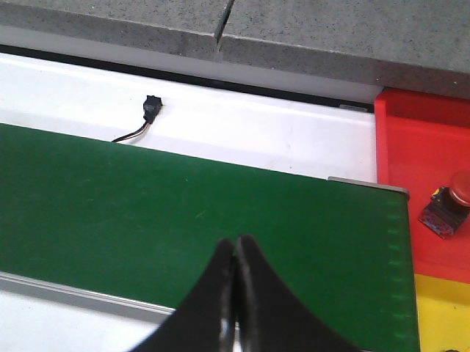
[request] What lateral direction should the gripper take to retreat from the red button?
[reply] left
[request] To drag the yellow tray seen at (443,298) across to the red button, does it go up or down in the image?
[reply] up
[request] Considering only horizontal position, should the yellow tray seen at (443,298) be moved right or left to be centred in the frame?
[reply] left
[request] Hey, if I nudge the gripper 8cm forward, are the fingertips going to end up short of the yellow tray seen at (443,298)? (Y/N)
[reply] Y
